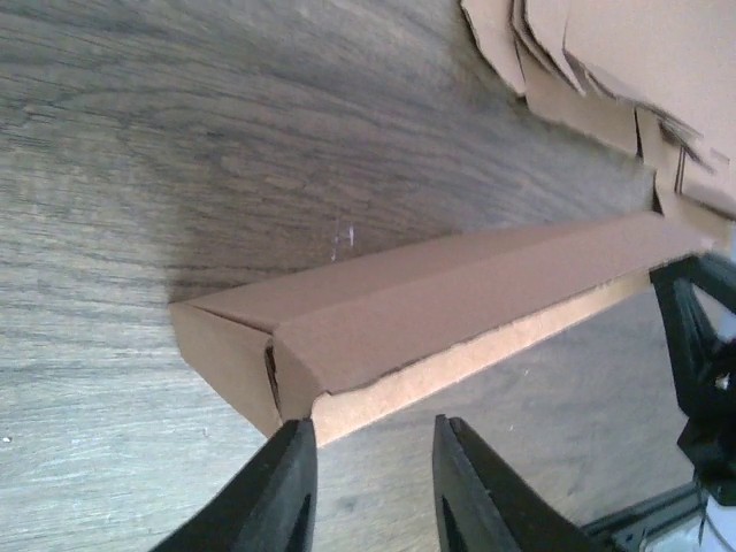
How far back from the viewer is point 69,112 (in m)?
0.189

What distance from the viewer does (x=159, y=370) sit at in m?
0.220

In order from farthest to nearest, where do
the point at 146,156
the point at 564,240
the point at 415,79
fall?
the point at 415,79
the point at 146,156
the point at 564,240

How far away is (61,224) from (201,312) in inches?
3.00

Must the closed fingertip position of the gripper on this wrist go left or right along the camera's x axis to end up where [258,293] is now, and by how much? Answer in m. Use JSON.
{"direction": "left", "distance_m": 0.050}

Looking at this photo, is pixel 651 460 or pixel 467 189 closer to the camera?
pixel 467 189

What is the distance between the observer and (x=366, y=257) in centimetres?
27.1

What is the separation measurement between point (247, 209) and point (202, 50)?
79mm

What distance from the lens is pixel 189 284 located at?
0.734 ft

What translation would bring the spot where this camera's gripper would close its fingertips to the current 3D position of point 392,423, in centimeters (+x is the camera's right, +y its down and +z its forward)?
(1.3, 6.3, 21.2)

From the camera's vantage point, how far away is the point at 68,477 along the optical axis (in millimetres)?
203

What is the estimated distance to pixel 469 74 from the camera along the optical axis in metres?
0.313

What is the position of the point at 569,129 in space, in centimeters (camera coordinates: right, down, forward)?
(16.9, -12.9, 38.3)

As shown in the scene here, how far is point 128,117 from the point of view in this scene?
0.659ft

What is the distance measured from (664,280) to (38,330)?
0.930ft

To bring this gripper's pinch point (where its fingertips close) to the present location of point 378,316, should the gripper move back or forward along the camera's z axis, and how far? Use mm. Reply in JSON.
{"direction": "forward", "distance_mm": 31}

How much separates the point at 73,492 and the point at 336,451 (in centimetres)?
14.0

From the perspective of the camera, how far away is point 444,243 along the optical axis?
27.7 centimetres

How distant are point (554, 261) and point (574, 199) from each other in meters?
0.265

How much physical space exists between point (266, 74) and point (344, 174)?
0.222 ft

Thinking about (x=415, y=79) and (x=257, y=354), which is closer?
(x=257, y=354)

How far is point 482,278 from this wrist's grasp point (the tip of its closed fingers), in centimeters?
7.4

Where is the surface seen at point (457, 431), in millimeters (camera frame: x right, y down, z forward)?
(15, 27, 81)

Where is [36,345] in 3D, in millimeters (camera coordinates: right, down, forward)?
(-144, 28, 191)

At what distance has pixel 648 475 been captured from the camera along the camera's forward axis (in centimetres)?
54.8

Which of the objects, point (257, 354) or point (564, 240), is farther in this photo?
point (564, 240)

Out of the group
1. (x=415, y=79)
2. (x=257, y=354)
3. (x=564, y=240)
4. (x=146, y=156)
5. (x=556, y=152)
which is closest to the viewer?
(x=257, y=354)
